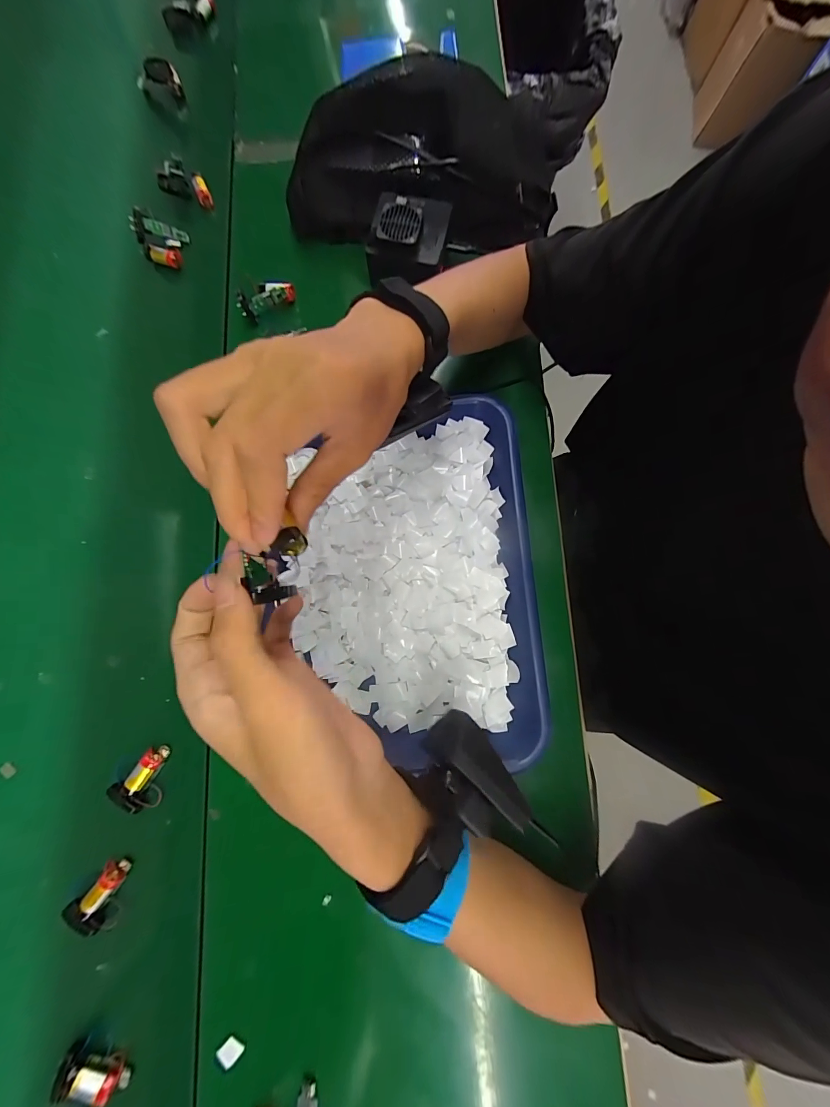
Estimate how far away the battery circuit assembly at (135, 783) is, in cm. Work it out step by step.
Edge pixels: (112, 802), (170, 746)
Physical span ≈ 7.2 cm
Span in pixels = √((170 − 112)² + (802 − 746)²) = 81 px
Focal length ≈ 380 px
Depth = focal length × physical span / span in pixels = 380 × 7.2 / 81 = 33.8 cm
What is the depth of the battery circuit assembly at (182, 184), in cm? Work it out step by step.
Edge pixels: (159, 169), (214, 209)
Physical span ≈ 7.7 cm
Span in pixels = √((214 − 159)² + (209 − 169)²) = 68 px
Depth = focal length × physical span / span in pixels = 380 × 7.7 / 68 = 43.0 cm
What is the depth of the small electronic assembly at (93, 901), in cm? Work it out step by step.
Edge pixels: (132, 859), (69, 927)
Physical span ≈ 7.9 cm
Span in pixels = √((132 − 69)² + (927 − 859)²) = 93 px
Depth = focal length × physical span / span in pixels = 380 × 7.9 / 93 = 32.3 cm
